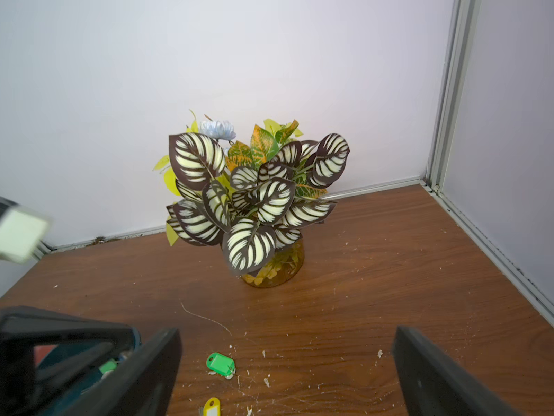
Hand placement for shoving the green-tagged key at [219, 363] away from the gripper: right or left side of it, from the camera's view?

Right

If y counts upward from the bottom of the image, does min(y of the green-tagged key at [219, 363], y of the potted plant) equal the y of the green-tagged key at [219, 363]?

Yes

